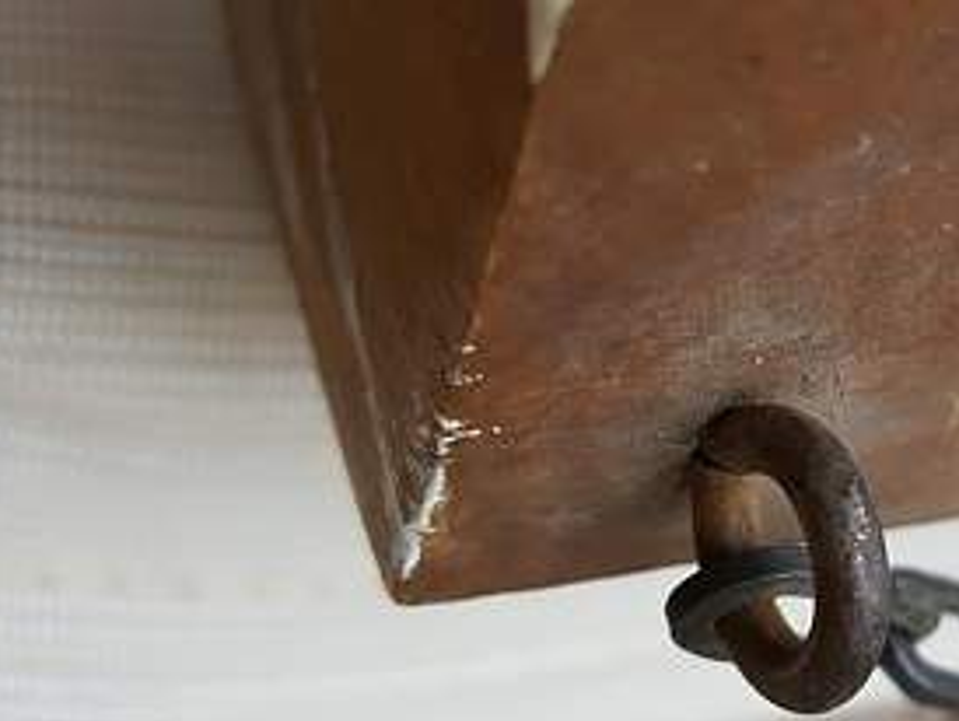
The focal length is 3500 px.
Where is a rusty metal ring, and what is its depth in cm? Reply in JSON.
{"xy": [824, 540], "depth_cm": 47.6}
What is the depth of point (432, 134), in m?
0.46
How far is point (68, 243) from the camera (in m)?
0.55
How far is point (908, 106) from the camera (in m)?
0.46
